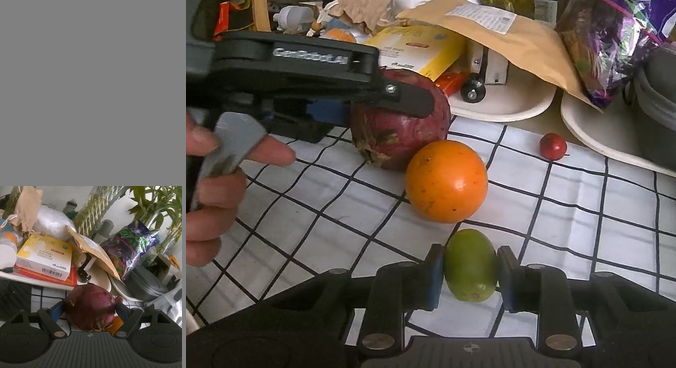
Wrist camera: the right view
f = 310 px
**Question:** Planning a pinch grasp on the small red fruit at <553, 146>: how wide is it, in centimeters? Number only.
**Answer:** 2.3

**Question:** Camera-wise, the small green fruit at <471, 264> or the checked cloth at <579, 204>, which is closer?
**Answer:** small green fruit

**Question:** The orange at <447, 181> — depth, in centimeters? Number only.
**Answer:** 17.8

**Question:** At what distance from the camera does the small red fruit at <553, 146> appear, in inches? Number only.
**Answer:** 9.5

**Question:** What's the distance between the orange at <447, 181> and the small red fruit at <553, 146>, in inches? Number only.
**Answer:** 4.1

